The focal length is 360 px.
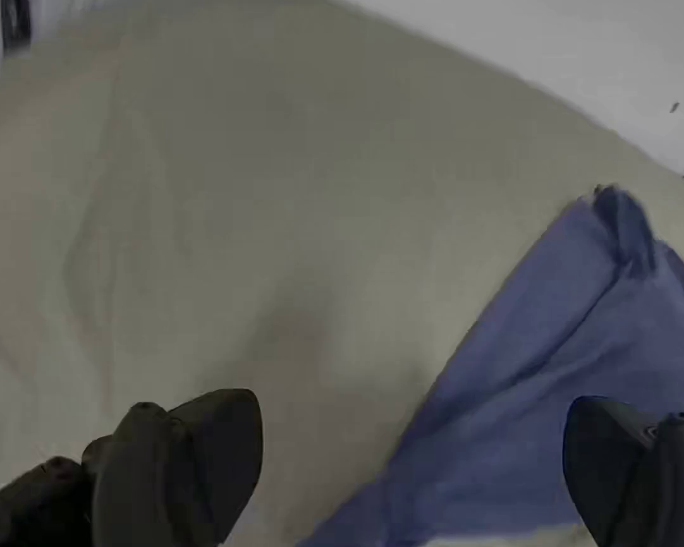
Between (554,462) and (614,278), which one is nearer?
(554,462)

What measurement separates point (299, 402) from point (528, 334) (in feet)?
0.632

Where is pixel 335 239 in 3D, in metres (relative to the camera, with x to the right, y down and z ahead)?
(-0.005, -0.027, 0.293)

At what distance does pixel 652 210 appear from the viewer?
0.504 metres

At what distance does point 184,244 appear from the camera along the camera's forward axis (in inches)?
10.34

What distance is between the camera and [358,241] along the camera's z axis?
29.7cm

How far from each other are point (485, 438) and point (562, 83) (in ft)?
3.436

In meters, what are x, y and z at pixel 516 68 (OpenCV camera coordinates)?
(0.485, -0.598, 0.836)

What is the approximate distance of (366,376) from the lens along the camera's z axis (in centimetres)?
23.6

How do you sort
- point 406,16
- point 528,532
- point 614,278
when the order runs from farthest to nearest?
point 406,16
point 614,278
point 528,532

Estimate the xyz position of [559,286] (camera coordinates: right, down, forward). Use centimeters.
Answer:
(21.2, 1.6, 30.7)

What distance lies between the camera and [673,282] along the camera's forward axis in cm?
33.4

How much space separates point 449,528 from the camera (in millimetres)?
185

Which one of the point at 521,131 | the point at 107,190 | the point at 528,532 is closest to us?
the point at 528,532

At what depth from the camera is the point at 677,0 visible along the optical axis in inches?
18.33

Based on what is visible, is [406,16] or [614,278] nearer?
[614,278]

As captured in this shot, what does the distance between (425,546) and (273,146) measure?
0.357 metres

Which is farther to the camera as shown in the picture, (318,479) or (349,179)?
(349,179)

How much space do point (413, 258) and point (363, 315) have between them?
0.239 feet

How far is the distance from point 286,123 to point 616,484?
398 millimetres

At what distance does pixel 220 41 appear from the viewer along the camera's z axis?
46.4 cm

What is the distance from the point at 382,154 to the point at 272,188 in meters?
0.136

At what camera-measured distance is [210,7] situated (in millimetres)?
558
